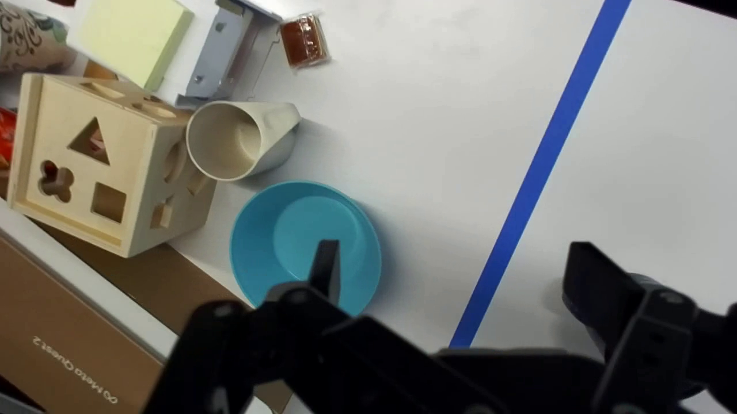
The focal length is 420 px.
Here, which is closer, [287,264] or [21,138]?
[21,138]

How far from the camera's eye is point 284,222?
0.531m

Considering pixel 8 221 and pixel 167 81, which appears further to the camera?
pixel 8 221

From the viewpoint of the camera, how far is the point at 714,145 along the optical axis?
0.430 metres

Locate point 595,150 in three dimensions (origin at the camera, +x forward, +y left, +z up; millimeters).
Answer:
(452, -240, 62)

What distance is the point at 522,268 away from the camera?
0.493 metres

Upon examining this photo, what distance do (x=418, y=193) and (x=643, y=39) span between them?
0.899 ft

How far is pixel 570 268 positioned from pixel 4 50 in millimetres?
564

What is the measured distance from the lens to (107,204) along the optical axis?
0.438 metres

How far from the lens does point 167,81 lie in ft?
1.225

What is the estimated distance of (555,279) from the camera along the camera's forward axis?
1.604 ft

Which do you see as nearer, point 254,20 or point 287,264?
point 254,20

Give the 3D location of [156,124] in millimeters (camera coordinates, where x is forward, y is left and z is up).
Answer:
(384, 195, 77)

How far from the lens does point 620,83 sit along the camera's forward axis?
0.435 meters

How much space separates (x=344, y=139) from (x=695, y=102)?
1.201 feet

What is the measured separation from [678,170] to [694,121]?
0.168ft

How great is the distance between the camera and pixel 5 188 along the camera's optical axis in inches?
18.63

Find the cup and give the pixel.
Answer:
(646,280)
